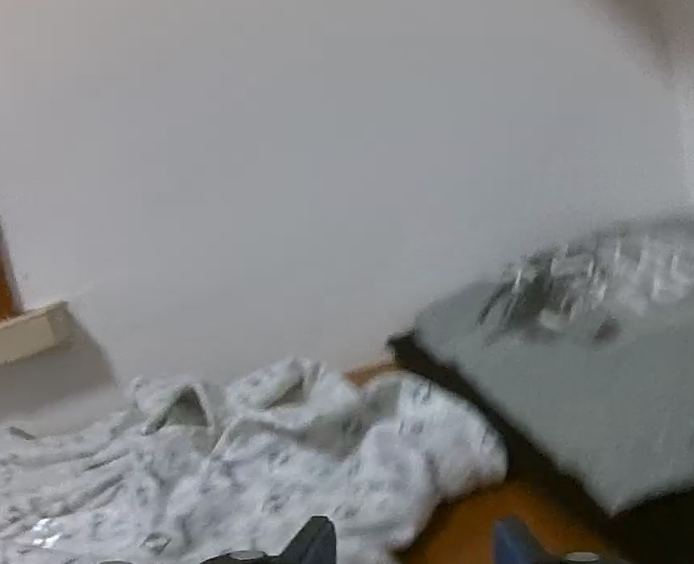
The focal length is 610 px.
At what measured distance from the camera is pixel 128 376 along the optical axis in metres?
0.449

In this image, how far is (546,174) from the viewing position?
0.500 meters

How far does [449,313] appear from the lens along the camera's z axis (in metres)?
0.452

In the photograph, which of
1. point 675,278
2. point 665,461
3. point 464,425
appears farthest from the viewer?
point 675,278

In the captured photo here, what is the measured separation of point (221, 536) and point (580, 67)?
0.474m

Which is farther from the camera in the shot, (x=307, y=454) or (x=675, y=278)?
(x=675, y=278)

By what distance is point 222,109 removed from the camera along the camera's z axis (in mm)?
445

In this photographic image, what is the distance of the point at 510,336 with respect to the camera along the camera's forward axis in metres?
0.365

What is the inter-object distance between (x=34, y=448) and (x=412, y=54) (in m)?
0.410

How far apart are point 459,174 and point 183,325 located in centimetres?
24.6

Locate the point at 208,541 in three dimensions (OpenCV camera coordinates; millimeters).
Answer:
(-61, 107, 237)

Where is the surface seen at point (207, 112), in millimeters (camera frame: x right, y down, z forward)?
(-106, -129, 443)

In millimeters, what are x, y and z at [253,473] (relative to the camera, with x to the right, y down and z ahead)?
(-43, 85, 265)

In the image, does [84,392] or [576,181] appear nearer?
[84,392]

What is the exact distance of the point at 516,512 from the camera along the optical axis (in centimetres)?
22.8

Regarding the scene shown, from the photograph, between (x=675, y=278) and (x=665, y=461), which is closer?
(x=665, y=461)

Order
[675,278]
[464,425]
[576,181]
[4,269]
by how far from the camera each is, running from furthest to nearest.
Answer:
1. [576,181]
2. [4,269]
3. [675,278]
4. [464,425]

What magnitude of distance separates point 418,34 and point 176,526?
40.1cm

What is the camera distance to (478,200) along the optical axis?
19.28 inches

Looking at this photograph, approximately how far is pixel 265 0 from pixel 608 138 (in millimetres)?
317

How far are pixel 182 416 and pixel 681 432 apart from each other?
0.275m

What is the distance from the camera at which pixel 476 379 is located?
0.326 meters

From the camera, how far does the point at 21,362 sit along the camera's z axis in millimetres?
432
